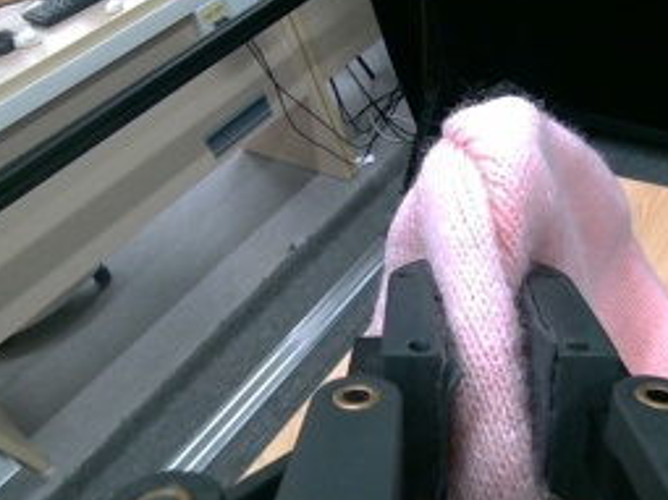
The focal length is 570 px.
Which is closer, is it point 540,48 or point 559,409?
point 559,409

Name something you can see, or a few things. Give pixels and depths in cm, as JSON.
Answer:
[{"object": "knit", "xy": [504, 304], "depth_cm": 8.8}]

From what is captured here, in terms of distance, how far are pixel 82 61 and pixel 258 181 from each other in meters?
0.865

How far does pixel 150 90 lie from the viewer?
3.286ft

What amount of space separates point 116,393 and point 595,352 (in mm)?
1602

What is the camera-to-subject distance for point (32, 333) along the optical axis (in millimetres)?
1821

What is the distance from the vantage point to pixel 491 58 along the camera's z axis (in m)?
1.649

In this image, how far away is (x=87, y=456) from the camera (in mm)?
1405

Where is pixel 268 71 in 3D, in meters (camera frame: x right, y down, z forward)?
(-0.165, -0.467, 1.550)

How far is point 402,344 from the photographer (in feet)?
0.258

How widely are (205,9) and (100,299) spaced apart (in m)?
0.939

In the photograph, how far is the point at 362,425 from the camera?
0.065 metres

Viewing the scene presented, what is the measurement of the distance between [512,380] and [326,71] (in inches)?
66.88

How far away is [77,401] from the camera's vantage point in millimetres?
1550

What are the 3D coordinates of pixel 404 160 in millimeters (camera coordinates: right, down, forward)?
(234, -289, 1848)

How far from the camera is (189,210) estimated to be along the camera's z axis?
6.662 ft

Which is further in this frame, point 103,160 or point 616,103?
point 616,103
